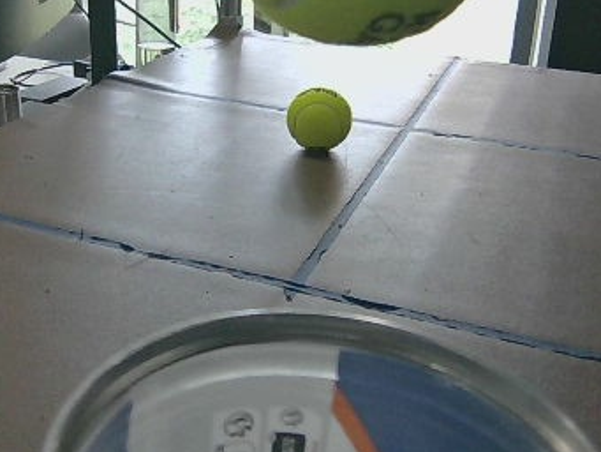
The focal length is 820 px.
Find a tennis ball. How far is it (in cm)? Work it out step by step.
Pixel: (318, 117)
Edges: (286, 118), (351, 118)
Apparent size = 351 - 286 = 65 px
Physical size: about 6.6 cm
Distance = focal length * physical size / apparent size = 820 * 6.6 / 65 = 83.3 cm
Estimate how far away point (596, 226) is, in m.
0.698
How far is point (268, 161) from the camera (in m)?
0.820
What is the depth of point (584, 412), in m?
0.457
